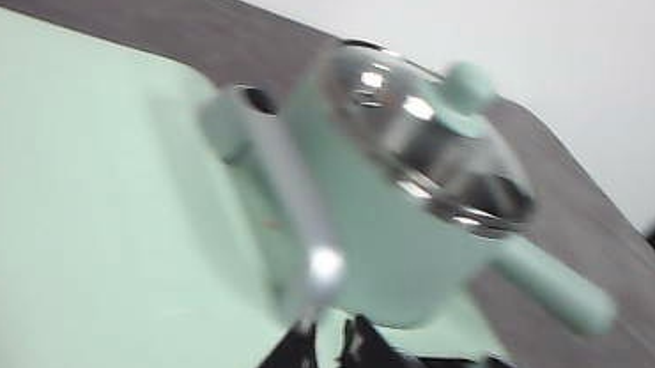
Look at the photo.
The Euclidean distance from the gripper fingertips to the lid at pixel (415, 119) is 0.34 m.
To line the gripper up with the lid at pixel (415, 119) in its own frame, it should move 0.05 m to the right and 0.07 m down.
